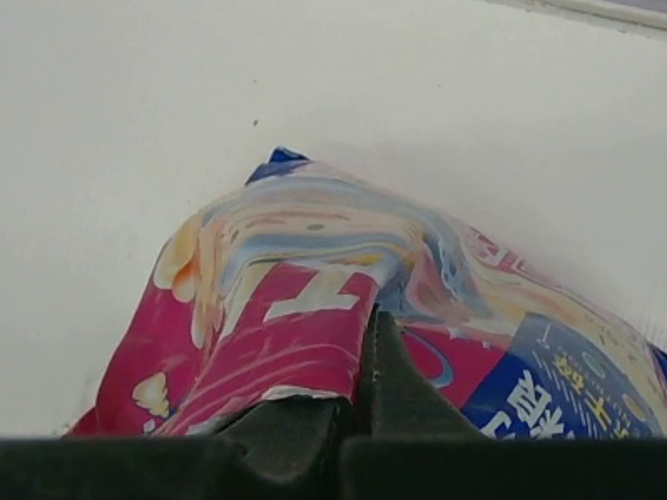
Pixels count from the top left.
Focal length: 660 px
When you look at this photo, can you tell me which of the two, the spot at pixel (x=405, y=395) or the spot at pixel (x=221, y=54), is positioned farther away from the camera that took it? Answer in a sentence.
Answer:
The spot at pixel (x=221, y=54) is the farther one.
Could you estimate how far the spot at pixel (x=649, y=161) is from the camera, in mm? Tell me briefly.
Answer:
Close to 430 mm.
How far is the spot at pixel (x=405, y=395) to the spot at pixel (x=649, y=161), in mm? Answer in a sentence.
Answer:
I get 402 mm.
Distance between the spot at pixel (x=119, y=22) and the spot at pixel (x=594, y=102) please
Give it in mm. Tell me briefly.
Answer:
Looks like 372 mm.
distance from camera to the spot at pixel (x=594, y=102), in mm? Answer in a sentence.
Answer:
The depth is 444 mm.
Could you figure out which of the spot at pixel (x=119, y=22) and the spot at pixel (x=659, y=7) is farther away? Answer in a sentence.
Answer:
I'd go with the spot at pixel (x=119, y=22).
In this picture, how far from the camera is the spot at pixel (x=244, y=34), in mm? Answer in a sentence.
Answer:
The spot at pixel (x=244, y=34) sits about 509 mm away.
